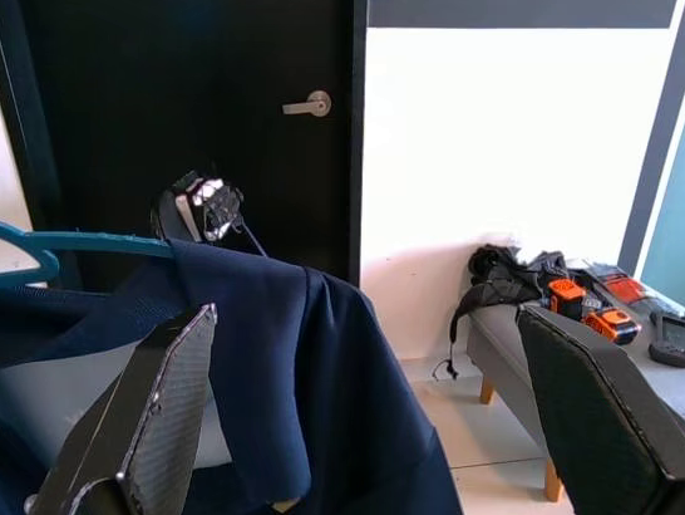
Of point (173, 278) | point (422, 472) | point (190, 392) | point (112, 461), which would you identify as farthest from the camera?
point (422, 472)

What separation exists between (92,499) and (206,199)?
1.052 meters

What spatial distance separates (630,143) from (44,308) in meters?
1.423

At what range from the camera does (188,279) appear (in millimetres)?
194

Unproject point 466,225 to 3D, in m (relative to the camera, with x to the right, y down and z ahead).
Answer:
(0.322, -0.085, 1.332)

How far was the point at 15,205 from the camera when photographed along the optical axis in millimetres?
1147

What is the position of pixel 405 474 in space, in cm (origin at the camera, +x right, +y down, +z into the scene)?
(3.4, 11.6, 27.5)

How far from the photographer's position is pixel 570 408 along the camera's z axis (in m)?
0.090

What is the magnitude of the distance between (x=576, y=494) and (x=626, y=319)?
3.773 ft

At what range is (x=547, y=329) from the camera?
9.9 centimetres

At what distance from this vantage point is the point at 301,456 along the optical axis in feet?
0.730

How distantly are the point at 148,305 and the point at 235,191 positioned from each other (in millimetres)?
1011

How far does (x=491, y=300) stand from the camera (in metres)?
1.243

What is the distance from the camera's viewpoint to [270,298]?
224 millimetres

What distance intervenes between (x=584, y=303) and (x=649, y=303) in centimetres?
18.8

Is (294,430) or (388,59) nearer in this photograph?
(294,430)

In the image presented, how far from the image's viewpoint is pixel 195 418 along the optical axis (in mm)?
94

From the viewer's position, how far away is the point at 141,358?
8.6cm

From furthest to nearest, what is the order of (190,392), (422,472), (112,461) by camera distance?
(422,472)
(190,392)
(112,461)

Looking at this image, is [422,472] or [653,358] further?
[653,358]

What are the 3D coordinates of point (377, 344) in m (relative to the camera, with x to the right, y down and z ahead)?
(0.018, 0.045, 0.262)

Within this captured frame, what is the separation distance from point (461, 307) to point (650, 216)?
0.587 metres

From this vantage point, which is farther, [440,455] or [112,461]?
[440,455]
